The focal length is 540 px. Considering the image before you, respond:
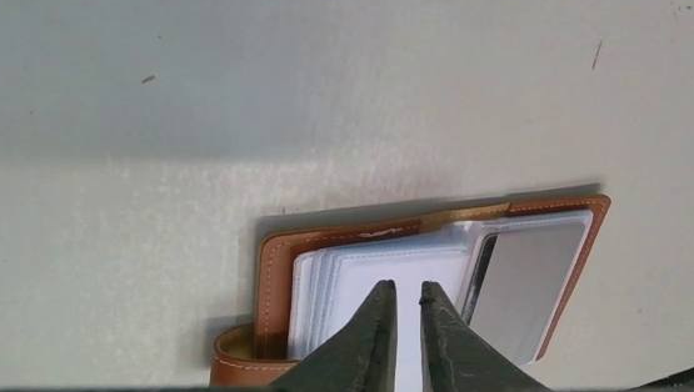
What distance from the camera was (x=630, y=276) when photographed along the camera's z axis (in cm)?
28.7

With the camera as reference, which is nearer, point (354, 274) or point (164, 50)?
point (164, 50)

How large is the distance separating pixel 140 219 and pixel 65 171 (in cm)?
2.3

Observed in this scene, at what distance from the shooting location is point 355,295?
190 mm

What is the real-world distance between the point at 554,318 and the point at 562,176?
0.082m

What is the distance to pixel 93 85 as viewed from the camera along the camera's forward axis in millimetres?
137

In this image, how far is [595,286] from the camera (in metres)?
0.276

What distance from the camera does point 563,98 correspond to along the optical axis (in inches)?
7.77

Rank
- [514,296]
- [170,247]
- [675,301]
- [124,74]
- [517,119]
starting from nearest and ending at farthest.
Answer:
[124,74]
[170,247]
[517,119]
[514,296]
[675,301]

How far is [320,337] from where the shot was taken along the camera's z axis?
194 millimetres

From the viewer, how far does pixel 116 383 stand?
0.610ft

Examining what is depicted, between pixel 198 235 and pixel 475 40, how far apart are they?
10.6 cm

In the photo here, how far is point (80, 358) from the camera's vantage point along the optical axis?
175 millimetres

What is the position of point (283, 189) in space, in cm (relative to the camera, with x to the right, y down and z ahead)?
(-1.9, -0.2, 17.2)

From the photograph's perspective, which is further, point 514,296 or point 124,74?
point 514,296

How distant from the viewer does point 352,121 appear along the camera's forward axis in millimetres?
169

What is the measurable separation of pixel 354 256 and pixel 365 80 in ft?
0.191

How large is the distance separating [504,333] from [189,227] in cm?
15.4

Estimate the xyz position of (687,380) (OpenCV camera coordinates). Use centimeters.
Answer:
(28.9, 15.7, 41.5)

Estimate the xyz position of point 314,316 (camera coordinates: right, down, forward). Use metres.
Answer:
(-0.011, 0.042, 0.189)

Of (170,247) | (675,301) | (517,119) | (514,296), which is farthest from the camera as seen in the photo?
(675,301)

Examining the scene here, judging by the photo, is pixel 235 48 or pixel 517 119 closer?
pixel 235 48

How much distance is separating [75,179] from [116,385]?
78 millimetres
